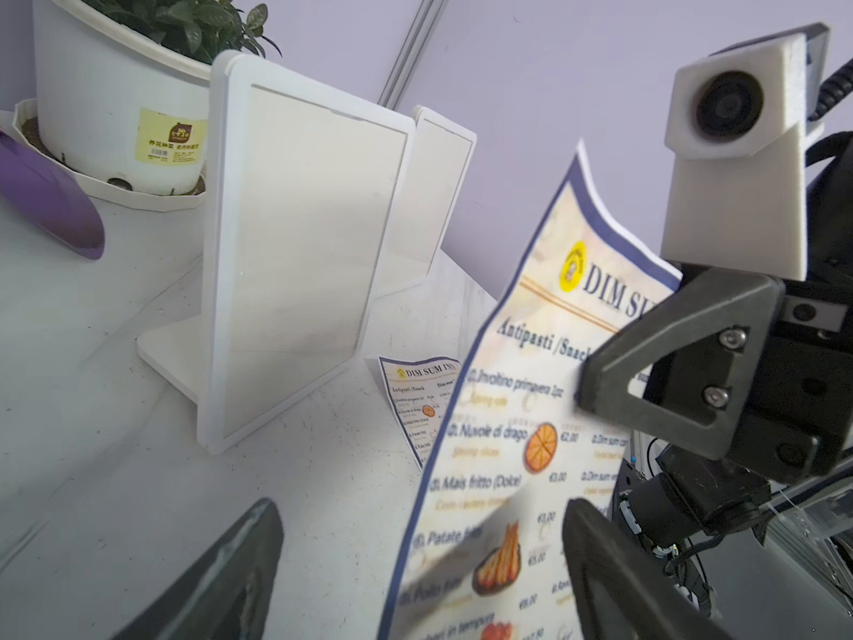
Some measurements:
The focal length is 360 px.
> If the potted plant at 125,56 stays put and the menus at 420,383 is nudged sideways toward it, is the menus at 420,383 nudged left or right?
Left.
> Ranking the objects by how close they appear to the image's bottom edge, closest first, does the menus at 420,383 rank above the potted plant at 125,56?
Yes.
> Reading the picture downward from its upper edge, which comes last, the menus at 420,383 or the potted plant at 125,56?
The menus.
